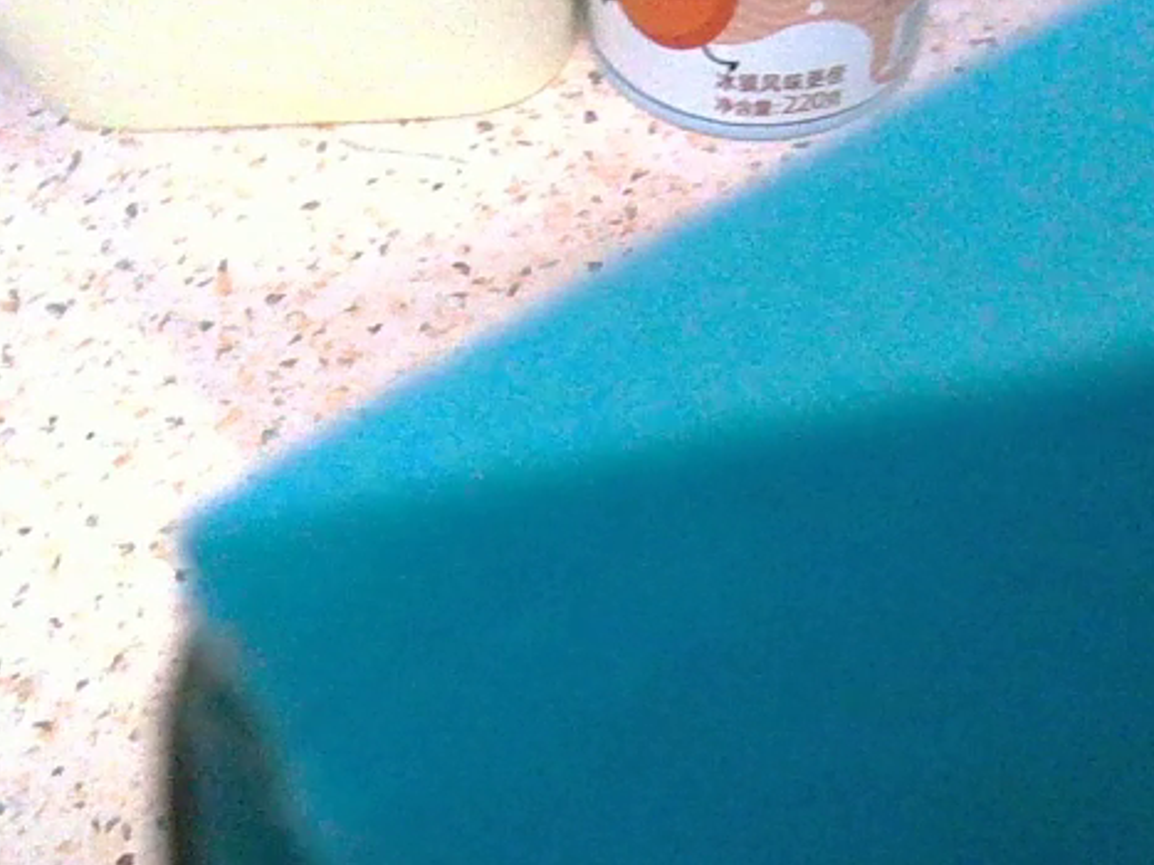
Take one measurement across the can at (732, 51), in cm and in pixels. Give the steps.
True size: about 6.6 cm
Edge pixels: (596, 51), (918, 51)
Size in pixels = 918 - 596 = 322 px
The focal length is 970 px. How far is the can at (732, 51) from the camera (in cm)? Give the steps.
Depth = focal length * true size / size in pixels = 970 * 6.6 / 322 = 19.9 cm
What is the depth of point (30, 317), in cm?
18.1
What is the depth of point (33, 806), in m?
0.142
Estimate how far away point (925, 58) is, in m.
0.210
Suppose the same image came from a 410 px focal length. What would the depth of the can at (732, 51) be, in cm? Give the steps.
Depth = focal length * true size / size in pixels = 410 * 6.6 / 322 = 8.4 cm
